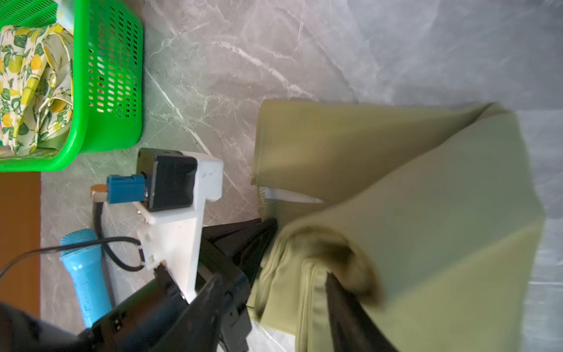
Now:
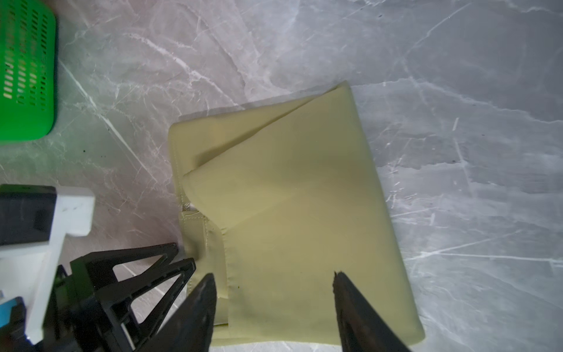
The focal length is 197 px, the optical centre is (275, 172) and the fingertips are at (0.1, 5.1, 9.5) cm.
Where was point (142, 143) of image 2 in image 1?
[232, 160]
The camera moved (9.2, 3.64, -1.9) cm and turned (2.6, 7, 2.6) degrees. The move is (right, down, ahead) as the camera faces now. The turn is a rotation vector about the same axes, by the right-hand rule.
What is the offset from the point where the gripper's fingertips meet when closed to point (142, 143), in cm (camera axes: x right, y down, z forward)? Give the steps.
Match in image 1: (232, 160)
Lens distortion: small
Corrected for the turn = (232, 160) rotated by (-2.6, -7, -2.6) degrees = (206, 171)
Parallax in x = 206 − 142 = 64 px
Pixels from centre = 206 − 275 = -69 px
Depth = (focal length × move right − pixels from centre × move ahead) / parallax = (197 × 9.2 − (-69) × (-1.9)) / 64 = (1812.4 − 131.1) / 64 = 1681.3 / 64 = 26.3 cm
Right of the camera ≈ -17.8 cm
Down from the camera ≈ -3.6 cm
From the fingertips = (right, down, depth) − fingertips = (-17.8, -3.6, 26.3) − (0.1, 5.1, 9.5) = (-17.9, -8.7, 16.8) cm
Between the fingers? no
